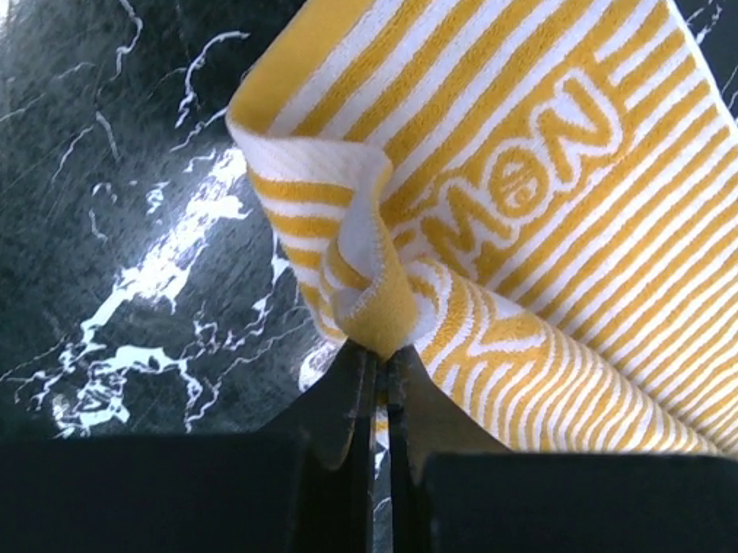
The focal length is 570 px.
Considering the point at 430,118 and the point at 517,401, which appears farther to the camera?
the point at 517,401

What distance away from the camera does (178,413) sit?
267 millimetres

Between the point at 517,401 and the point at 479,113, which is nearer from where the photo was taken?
the point at 479,113

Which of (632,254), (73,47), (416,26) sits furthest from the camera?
(632,254)

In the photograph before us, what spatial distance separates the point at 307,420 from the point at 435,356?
0.14 m

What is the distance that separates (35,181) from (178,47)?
68 millimetres

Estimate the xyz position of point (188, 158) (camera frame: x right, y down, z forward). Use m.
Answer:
(-0.066, -0.043, 0.209)

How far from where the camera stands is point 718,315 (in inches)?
13.40

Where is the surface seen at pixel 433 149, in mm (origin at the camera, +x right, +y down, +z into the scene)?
(27, -52, 231)

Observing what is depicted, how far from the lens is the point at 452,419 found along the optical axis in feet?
0.28

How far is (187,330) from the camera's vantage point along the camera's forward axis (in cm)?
24.6

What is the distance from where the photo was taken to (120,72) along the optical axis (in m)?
0.19

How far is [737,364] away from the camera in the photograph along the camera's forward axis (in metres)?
0.37

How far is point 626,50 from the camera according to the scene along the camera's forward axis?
0.23 m

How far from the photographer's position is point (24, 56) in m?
0.18

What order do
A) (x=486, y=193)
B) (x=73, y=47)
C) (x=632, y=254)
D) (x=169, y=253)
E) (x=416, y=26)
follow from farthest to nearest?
(x=632, y=254) > (x=486, y=193) > (x=169, y=253) > (x=416, y=26) > (x=73, y=47)

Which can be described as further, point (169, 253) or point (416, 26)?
point (169, 253)

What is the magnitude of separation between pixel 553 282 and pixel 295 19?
0.18 metres

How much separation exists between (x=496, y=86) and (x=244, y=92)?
9.8 cm

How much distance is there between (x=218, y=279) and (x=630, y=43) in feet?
0.65

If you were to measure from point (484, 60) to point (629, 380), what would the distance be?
22.6 cm

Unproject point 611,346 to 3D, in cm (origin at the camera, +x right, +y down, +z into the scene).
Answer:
(14.1, 4.1, 32.3)

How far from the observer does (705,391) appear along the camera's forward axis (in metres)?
0.38
